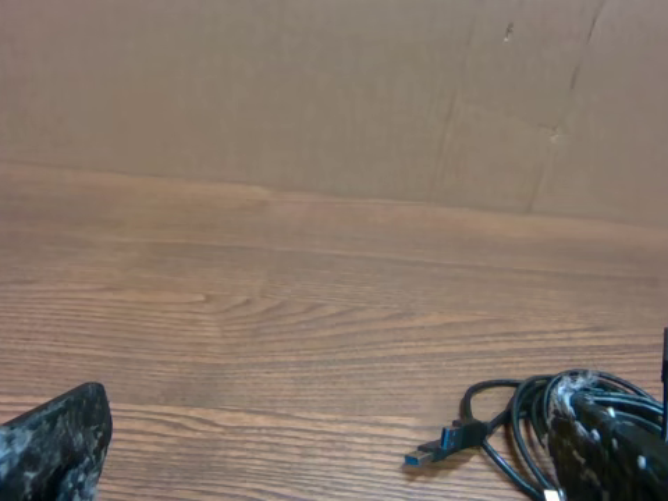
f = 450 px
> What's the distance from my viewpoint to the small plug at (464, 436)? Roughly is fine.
0.28m
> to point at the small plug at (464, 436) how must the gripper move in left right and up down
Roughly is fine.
0.08m right, 0.15m down
